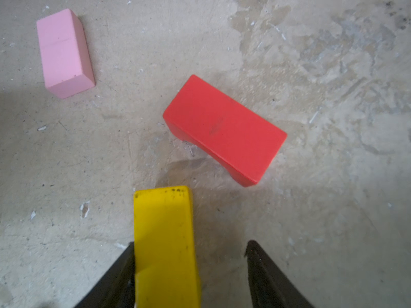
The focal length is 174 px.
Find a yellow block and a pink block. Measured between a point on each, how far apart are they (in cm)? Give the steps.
Yellow block: at (165, 239), depth ≈ 8.2 cm
Pink block: at (63, 53), depth ≈ 12.8 cm
Difference in the image plane ≈ 13.6 cm
Depth difference = 12.8 - 8.2 = 4.6 cm
Distance = sqrt(difference in the image plane^2 + depth difference^2) = sqrt(13.6^2 + 4.6^2) = 14.4 cm
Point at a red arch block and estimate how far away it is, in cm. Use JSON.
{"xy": [223, 128], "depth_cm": 9.0}
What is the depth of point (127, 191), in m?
0.119
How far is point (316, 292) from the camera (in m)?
0.098
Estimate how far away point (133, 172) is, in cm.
12.1
